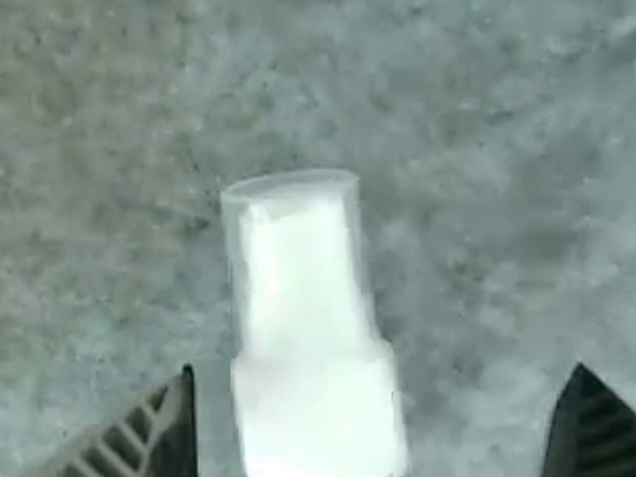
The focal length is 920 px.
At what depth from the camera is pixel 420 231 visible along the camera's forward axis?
130 millimetres

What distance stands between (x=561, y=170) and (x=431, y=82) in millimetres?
22

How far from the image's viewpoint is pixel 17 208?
0.423 feet

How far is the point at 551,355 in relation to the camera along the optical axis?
0.137 metres

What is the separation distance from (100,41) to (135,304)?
0.037 m

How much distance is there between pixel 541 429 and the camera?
0.140 metres

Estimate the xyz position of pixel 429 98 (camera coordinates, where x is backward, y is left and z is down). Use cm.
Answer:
(-12.5, -1.5, -1.9)

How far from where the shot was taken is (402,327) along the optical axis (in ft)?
0.442

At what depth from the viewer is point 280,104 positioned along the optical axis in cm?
12.5

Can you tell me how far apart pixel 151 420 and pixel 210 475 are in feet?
0.101

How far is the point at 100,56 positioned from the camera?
0.403 feet

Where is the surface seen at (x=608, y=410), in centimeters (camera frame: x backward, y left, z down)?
(-11.7, -3.7, 2.2)

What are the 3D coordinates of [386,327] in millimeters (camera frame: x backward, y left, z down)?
(-135, -10, 13)

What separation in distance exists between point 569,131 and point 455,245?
22 mm

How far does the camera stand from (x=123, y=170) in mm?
127

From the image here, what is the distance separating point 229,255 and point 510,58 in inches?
1.80

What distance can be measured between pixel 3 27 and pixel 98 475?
0.060 meters

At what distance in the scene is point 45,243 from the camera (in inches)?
5.13
